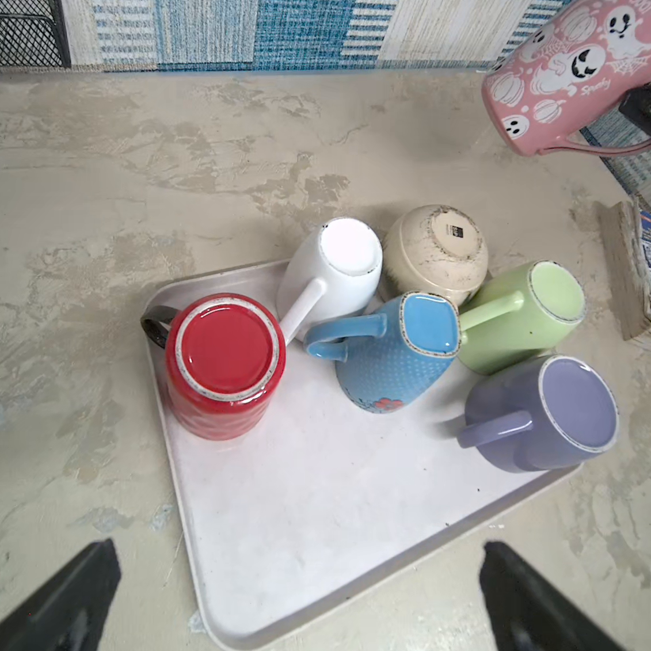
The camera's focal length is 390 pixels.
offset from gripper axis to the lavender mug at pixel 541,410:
18 cm right / 11 cm down.
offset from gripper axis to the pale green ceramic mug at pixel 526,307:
19 cm right / 6 cm down.
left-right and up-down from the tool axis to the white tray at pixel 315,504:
1 cm right / 18 cm down.
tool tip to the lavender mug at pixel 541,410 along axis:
16 cm.
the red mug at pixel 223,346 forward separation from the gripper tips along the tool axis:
15 cm.
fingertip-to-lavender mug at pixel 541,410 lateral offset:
18 cm right.
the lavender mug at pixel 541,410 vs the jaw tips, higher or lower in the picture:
Higher.
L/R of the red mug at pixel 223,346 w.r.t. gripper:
Left.
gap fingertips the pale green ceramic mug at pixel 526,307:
30 cm.
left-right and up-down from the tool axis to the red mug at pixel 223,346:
5 cm left / 5 cm down.
